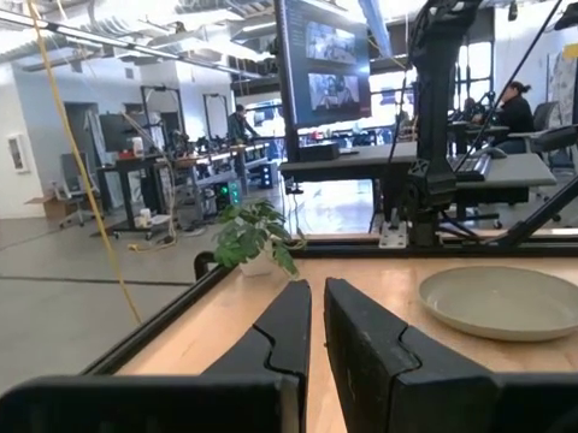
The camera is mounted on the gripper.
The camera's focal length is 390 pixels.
| camera range to the surface at <316, 294> (feet) | 2.1 |
| the surface at <122, 229> depth from viewpoint (feet) | 15.5 |
| shallower of the surface at <248, 191> and the surface at <442, 314> | surface at <442, 314> |
| the surface at <27, 312> z distance from camera (feet) | 8.9 |
| the surface at <349, 387> depth estimate (feet) | 0.3 |
| camera range to the surface at <178, 59> (feet) | 17.2 |
